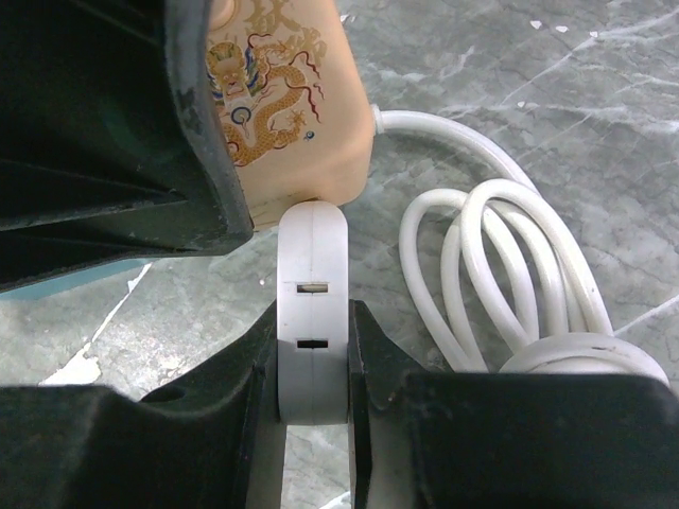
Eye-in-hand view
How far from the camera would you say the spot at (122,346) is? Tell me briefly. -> 192 mm from the camera.
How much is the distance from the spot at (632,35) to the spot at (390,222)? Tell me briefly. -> Roughly 128 mm.
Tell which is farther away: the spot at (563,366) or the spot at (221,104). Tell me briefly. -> the spot at (563,366)
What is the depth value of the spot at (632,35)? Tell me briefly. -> Close to 189 mm.
